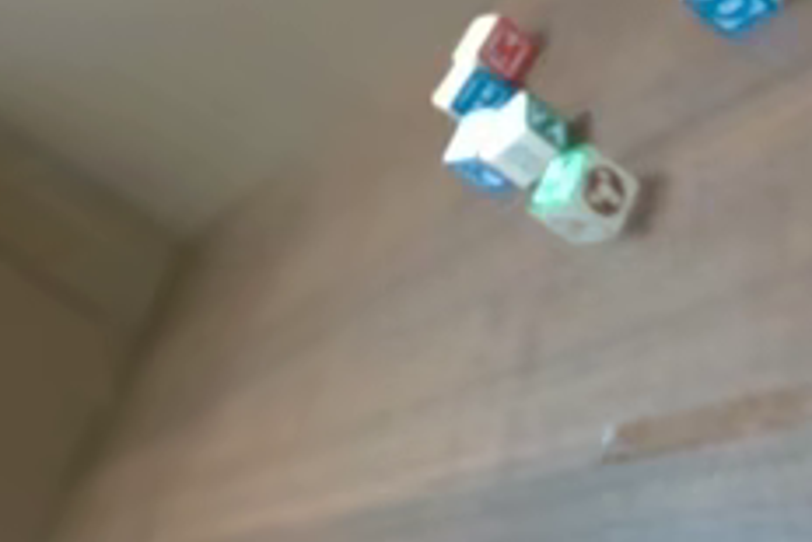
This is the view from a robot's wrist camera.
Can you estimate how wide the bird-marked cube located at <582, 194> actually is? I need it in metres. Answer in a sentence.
That'd be about 0.041 meters.
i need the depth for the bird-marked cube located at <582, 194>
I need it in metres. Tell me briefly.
About 0.483 meters.
